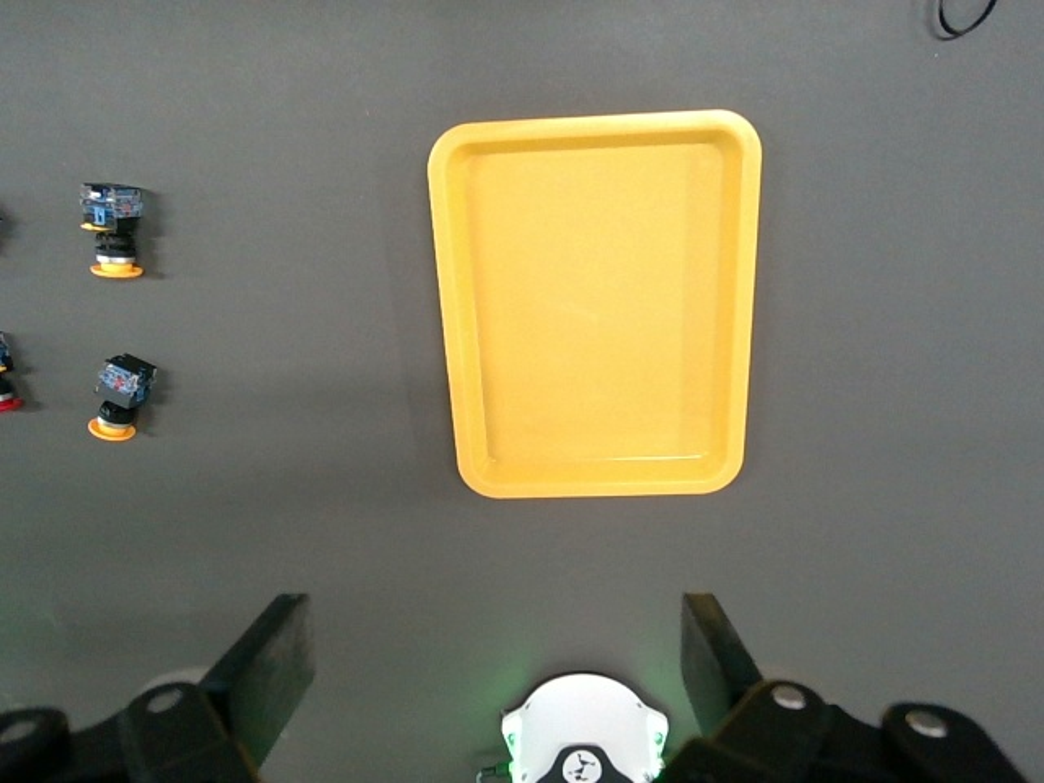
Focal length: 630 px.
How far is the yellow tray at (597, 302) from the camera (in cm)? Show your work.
Physical size: about 33.1 cm
Opposite edges: (592, 118), (608, 495)
Size in pixels = sqrt((608 - 592)^2 + (495 - 118)^2) = 377 px
Distance from the camera = focal length * physical size / size in pixels = 630 * 33.1 / 377 = 55.3 cm
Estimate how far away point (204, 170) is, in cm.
54.5
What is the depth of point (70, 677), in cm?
75.0
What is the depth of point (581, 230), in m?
0.54
